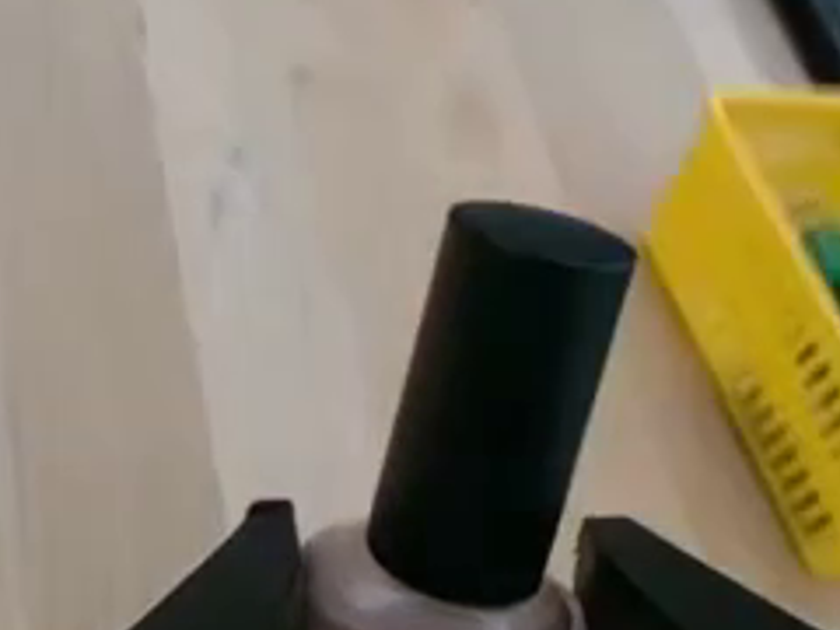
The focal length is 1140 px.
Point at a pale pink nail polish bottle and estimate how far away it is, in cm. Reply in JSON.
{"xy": [463, 551], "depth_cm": 9.4}
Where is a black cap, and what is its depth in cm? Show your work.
Location: (502, 393)
Edges: (439, 600), (551, 210)
Span in the image = √((551 - 439)² + (600 - 210)²) = 406 px
Real span ≈ 3.4 cm
Distance from the camera = focal length × real span / span in the image = 1140 × 3.4 / 406 = 9.5 cm
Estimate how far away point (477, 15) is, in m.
0.409
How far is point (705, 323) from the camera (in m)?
0.356
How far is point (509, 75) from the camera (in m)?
0.398
